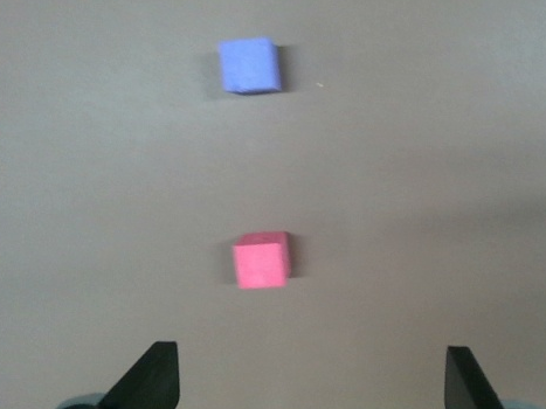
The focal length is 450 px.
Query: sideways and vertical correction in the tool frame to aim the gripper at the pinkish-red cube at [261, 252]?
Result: 9.4cm left, then 4.2cm down
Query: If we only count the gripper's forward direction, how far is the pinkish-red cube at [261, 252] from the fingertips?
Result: 41.7cm
